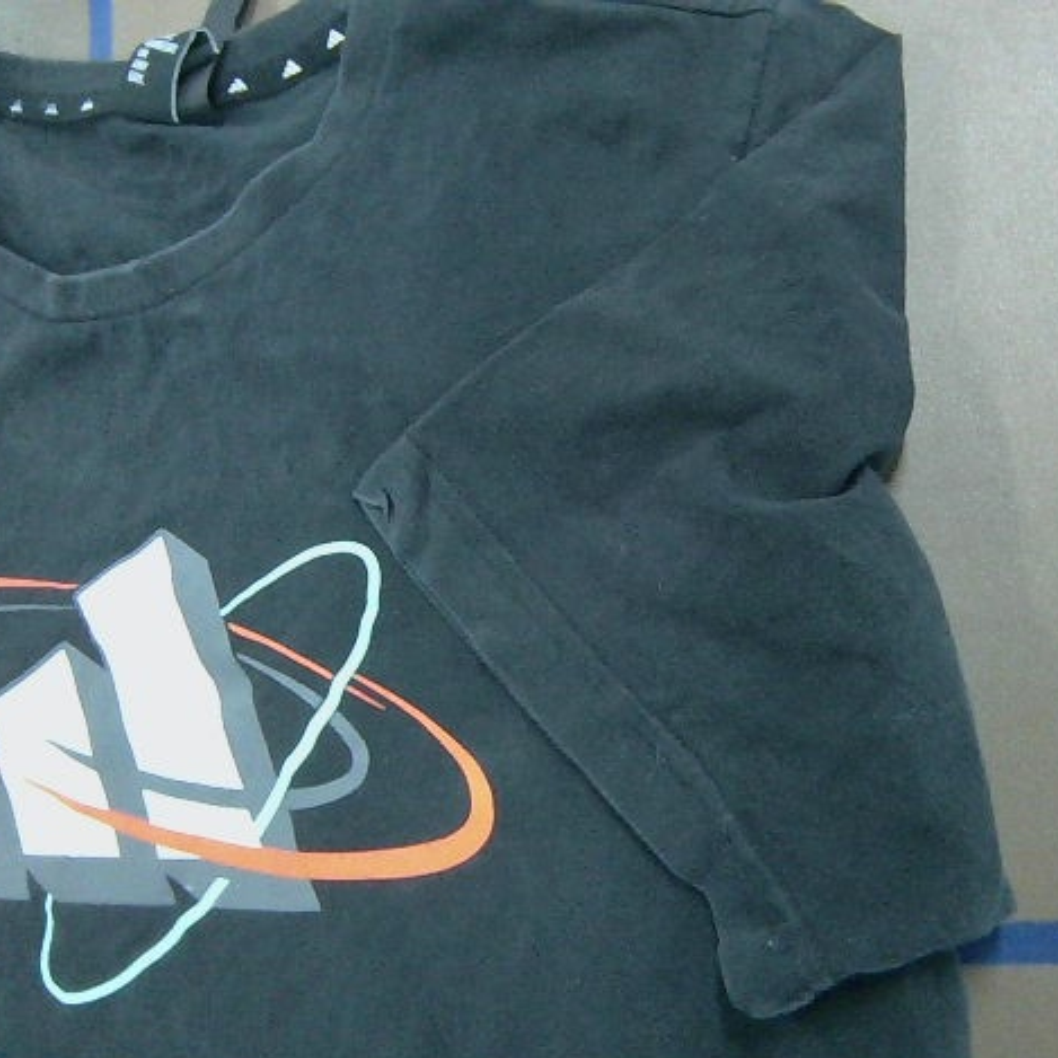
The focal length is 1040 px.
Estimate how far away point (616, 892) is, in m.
0.270
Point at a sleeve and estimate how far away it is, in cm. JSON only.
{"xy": [648, 513], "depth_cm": 27.8}
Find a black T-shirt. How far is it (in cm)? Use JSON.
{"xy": [431, 675], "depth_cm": 29.7}
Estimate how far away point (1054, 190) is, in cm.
27.9
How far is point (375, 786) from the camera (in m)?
0.296
